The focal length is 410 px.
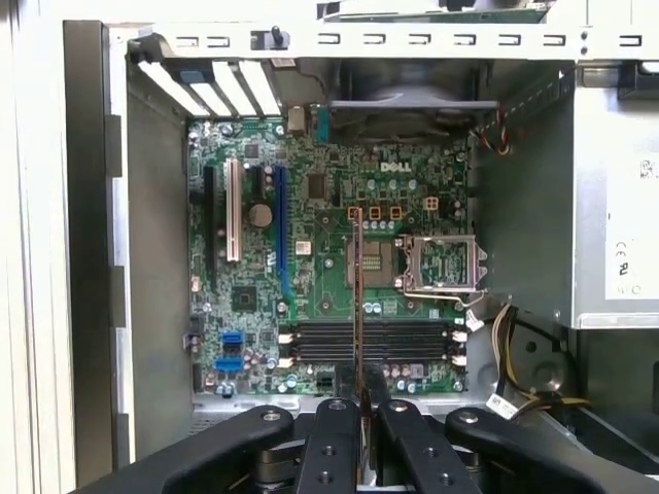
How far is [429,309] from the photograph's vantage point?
0.361 m

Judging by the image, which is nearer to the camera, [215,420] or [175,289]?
[175,289]

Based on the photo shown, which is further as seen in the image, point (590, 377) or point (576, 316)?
point (590, 377)

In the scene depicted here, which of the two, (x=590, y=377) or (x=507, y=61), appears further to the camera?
(x=590, y=377)

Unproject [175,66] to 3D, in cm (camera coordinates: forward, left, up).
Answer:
(21.9, 8.4, 10.0)

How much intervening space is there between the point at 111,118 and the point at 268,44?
8.6cm

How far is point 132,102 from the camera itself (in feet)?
0.864

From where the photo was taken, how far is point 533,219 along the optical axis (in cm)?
25.9

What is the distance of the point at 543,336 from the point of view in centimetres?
37.1

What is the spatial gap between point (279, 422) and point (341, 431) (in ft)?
0.057

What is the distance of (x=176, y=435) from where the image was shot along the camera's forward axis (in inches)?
12.93

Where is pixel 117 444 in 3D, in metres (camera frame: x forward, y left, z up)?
(0.211, 0.111, -0.101)

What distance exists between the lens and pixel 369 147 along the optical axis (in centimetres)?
35.3

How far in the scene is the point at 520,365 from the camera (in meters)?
0.372

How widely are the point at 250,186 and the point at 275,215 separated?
1.30 inches

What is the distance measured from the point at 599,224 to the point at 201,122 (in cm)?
30.7

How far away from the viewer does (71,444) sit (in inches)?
8.22
